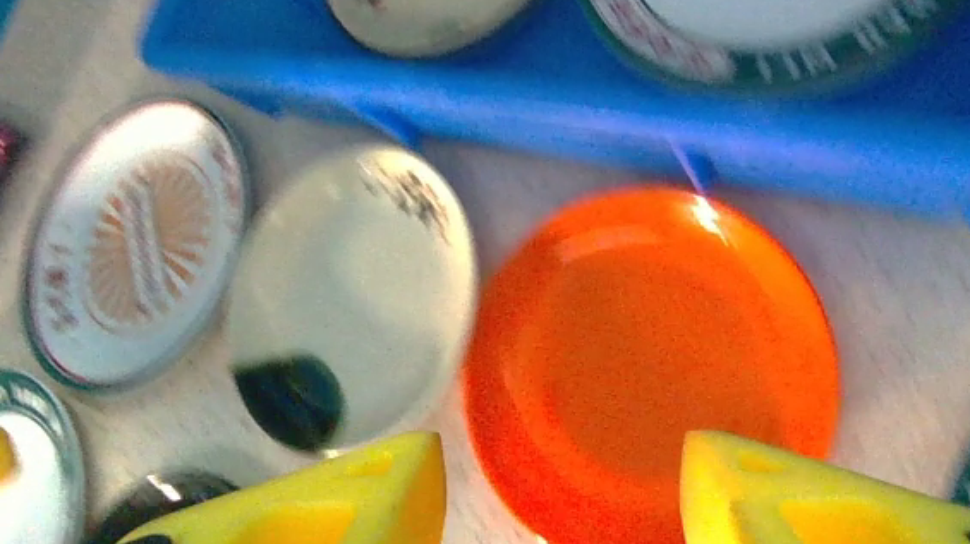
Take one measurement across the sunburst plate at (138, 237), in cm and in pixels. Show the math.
Actual size ≈ 17.5 cm
Edge pixels: (71, 384), (202, 108)
Apparent size = sqrt((202 - 71)^2 + (384 - 108)^2) = 306 px
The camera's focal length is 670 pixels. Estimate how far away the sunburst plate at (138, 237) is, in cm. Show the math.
Depth = focal length * actual size / apparent size = 670 * 17.5 / 306 = 38.3 cm
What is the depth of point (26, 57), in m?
0.519
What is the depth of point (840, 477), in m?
0.074
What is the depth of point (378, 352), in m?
0.329
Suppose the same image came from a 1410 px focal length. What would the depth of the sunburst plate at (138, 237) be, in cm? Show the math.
Depth = focal length * actual size / apparent size = 1410 * 17.5 / 306 = 80.6 cm
